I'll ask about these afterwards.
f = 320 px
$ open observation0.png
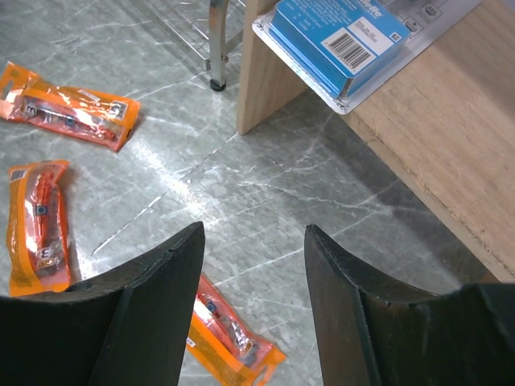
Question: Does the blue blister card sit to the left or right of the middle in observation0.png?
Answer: right

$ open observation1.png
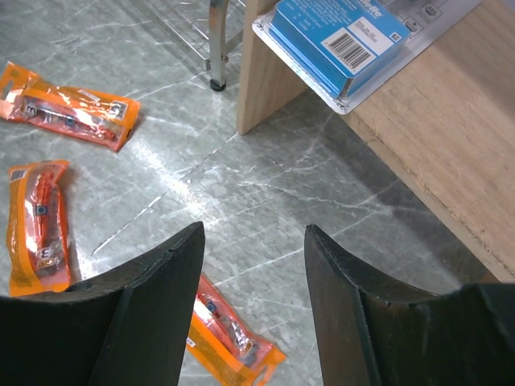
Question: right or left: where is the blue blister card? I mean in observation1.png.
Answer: right

